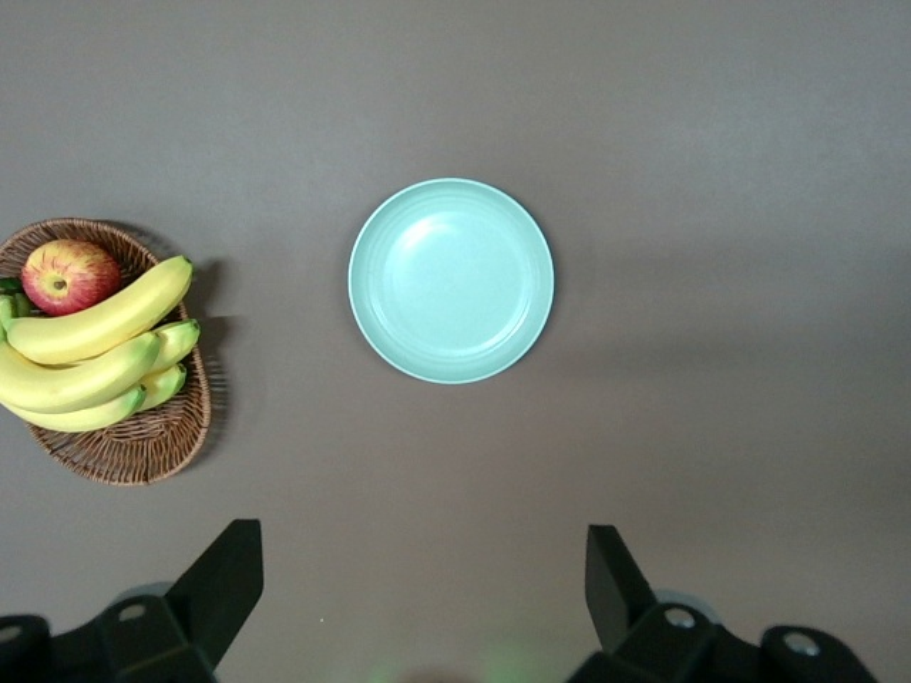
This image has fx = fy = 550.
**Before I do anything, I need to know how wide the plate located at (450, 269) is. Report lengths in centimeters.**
20 cm

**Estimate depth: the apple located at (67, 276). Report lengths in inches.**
19 in

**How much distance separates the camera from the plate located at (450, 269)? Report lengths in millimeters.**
550 mm

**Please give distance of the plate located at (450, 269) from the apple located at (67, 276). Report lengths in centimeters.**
35 cm

